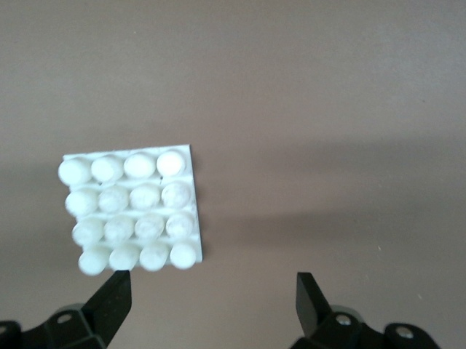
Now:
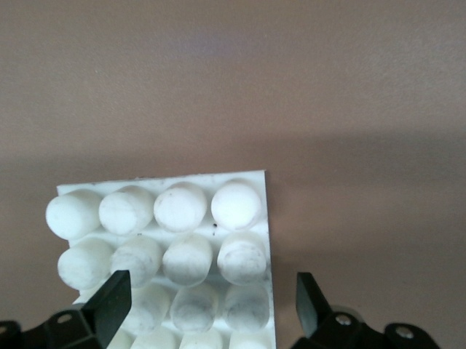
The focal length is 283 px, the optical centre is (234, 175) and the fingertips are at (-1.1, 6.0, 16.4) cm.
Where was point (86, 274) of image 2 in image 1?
[82, 207]
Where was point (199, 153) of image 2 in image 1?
[150, 135]
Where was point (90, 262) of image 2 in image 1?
[85, 200]
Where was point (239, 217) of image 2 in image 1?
[172, 169]
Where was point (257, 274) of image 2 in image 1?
[183, 202]
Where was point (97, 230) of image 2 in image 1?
[89, 181]
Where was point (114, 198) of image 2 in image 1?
[100, 160]
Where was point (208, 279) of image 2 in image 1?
[156, 207]
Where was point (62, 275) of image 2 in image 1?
[67, 207]
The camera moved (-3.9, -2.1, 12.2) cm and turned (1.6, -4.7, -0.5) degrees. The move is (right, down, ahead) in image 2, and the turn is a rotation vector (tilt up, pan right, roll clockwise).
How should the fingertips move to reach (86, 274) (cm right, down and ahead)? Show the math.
Same point in image 1: (82, 207)
Lens distortion: small
Corrected for the turn = (82, 207) rotated by (-1.6, 4.7, 0.5) degrees = (110, 212)
Parallax in y = 212 − 274 = -62 px
Pixels from centre = 212 − 175 = 37 px
Depth = (focal length × move down − pixels from centre × move ahead) / parallax = (283 × (-2.1) − 37 × 12.2) / (-62) = (-594.3 − 451.4) / (-62) = -1045.7 / (-62) = 16.9 cm
Right of the camera ≈ -9.0 cm
Down from the camera ≈ 6.0 cm
From the fingertips = (right, down, depth) − fingertips = (-9.0, 6.0, 16.9) − (-1.1, 6.0, 16.4) = (-7.9, 0.0, 0.5) cm
Would closing now pinch that exact spot? no
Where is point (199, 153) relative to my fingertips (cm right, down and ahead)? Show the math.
Same point in image 1: (150, 135)
Lens distortion: small
Corrected for the turn = (150, 135) rotated by (-1.6, 4.7, 0.5) degrees = (175, 143)
Parallax in x = 175 − 199 = -24 px
Pixels from centre = 175 − 234 = -59 px
Depth = (focal length × move right − pixels from centre × move ahead) / parallax = (283 × (-3.9) − (-59) × 12.2) / (-24) = (-1103.7 − (-719.8)) / (-24) = -383.9 / (-24) = 16.0 cm
Right of the camera = (x − centre x) × depth / focal length = (199 − 234) × 16.0 / 283 = -2.0 cm
Down from the camera = (y − centre y) × depth / focal length = (153 − 175) × 16.0 / 283 = -1.2 cm
From the fingertips = (right, down, depth) − fingertips = (-2.0, -1.2, 16.0) − (-1.1, 6.0, 16.4) = (-0.9, -7.2, -0.4) cm
Would closing now pinch that exact spot? no
